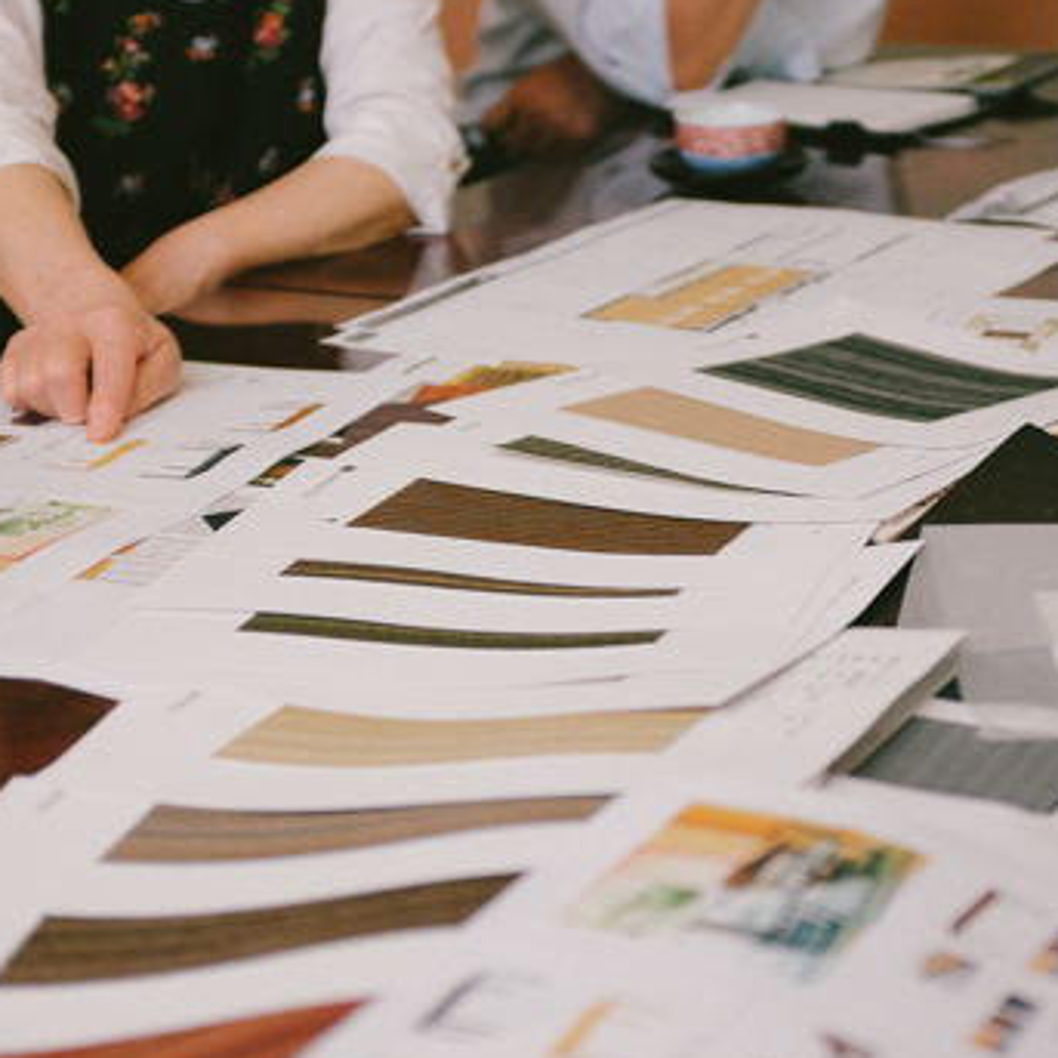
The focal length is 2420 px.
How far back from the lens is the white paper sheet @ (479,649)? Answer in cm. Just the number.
92.9
